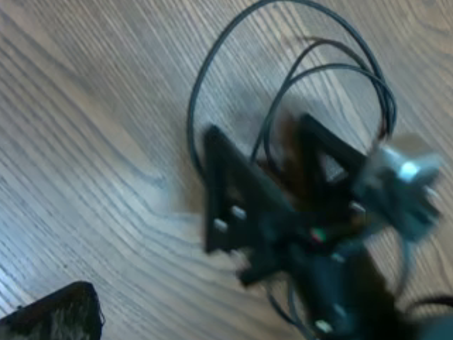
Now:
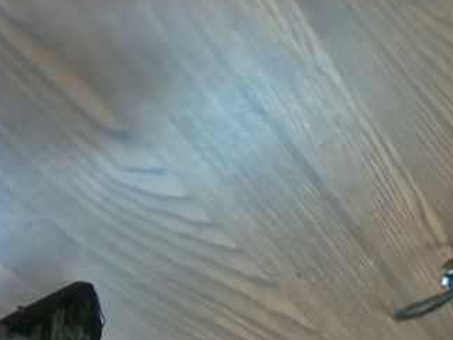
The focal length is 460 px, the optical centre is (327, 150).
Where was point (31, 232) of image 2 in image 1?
[67, 272]
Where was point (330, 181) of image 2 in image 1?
hidden
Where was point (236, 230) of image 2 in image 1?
hidden
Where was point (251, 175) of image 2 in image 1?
hidden
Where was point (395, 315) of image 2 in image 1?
out of view
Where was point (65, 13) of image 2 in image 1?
[118, 69]
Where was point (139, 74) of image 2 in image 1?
[179, 126]
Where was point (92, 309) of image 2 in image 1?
on the gripper
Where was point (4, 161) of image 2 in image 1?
[50, 204]
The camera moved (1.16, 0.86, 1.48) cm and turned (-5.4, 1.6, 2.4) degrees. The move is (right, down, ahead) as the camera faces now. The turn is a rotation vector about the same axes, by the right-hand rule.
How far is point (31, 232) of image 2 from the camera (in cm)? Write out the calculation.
Match in image 1: (67, 272)
Lens distortion: small
With the camera's turn undone = (67, 272) rotated by (5.4, -1.6, -2.4) degrees = (60, 239)
Disparity in x = 60 - 31 = 29 px
Pixels from centre = 60 - 327 = -267 px
Depth = (focal length × move right - pixels from centre × move ahead) / disparity = (460 × 1.16 - (-267) × 1.48) / 29 = (533.6 - (-395.16)) / 29 = 928.76 / 29 = 32.0 cm
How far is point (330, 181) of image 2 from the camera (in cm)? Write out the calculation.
Match in image 1: hidden, so can't triangulate
Depth by eye ≈ 40.9 cm
